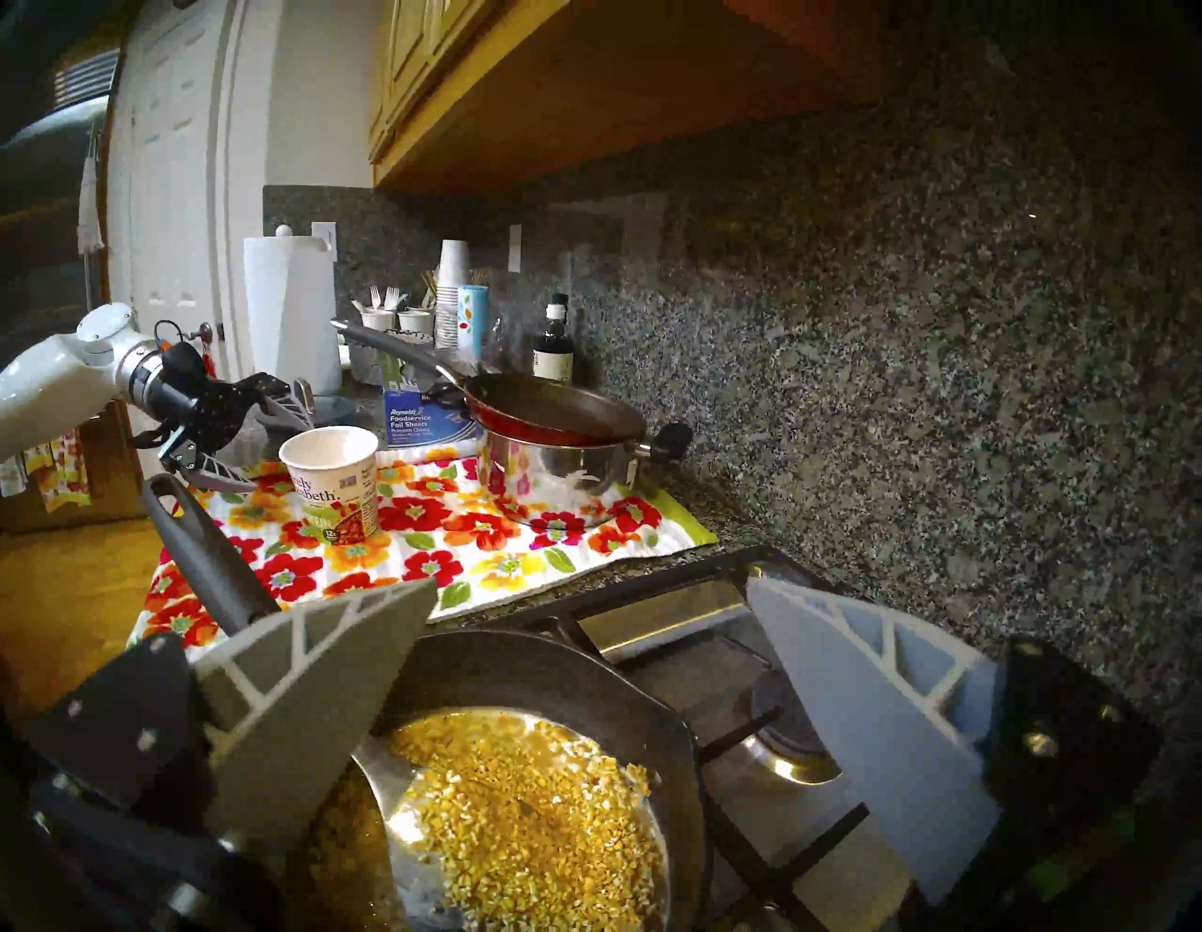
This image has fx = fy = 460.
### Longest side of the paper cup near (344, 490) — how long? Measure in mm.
116 mm

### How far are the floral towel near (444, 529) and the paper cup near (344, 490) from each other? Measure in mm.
110 mm

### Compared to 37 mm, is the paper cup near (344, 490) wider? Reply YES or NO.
YES

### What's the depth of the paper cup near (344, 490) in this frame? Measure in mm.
405 mm

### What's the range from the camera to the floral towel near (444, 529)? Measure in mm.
476 mm

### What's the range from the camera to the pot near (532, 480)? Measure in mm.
466 mm

